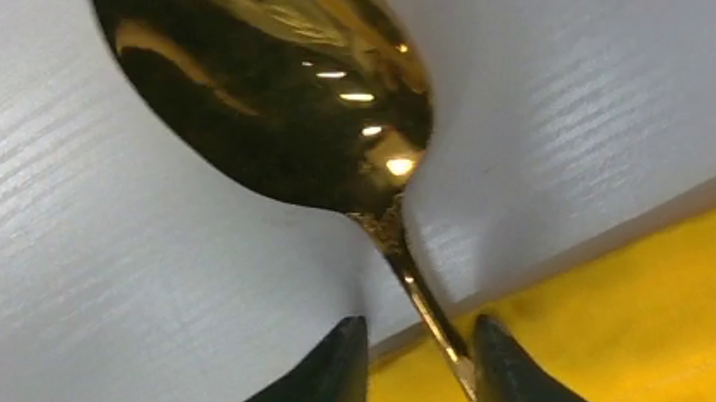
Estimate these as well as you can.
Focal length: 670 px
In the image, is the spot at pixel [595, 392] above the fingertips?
No.
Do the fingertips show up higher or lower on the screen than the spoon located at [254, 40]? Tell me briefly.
The fingertips are lower in the image.
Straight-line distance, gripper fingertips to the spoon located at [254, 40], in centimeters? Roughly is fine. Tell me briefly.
Looks like 7 cm.
